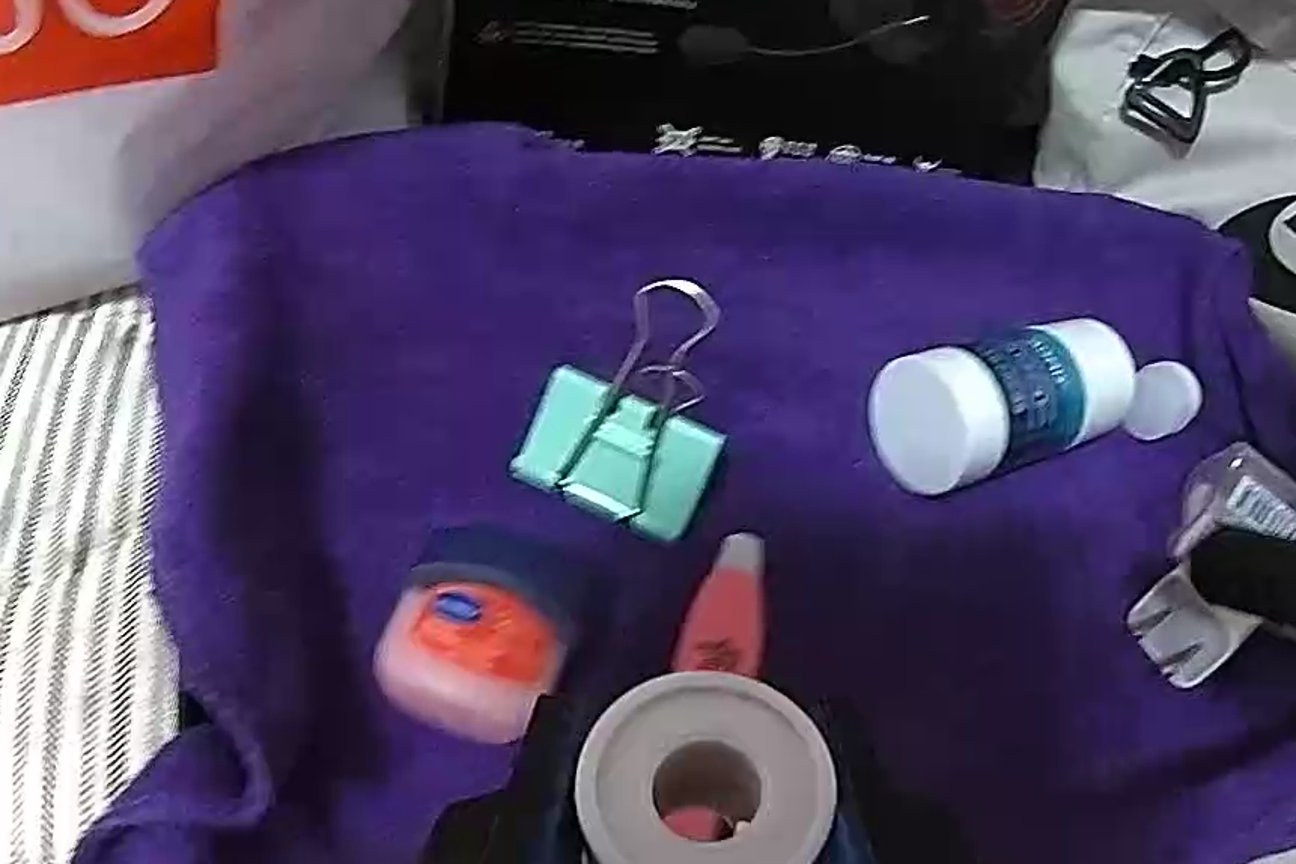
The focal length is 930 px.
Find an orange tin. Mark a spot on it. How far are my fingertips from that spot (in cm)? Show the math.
Where the fingertips would meet: at (693, 728), depth ≈ 13.1 cm
Orange tin: at (477, 641), depth ≈ 16.3 cm
Forward = object depth - fingertip depth = 16.3 - 13.1 = 3.2 cm
Right of the fingertips ≈ -3.9 cm
Down from the fingertips ≈ -0.7 cm
Distance = √(forward² + right² + down²) = √(3.2² + (-3.9)² + (-0.7)²) = 5.1 cm
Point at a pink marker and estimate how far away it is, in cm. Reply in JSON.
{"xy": [726, 611], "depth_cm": 18.9}
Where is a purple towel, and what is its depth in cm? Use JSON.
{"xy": [861, 288], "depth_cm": 28.0}
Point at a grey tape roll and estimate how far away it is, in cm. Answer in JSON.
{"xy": [706, 807], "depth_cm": 10.8}
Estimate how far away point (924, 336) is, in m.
0.28
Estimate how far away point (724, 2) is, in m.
0.26
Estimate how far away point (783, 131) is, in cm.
30.2
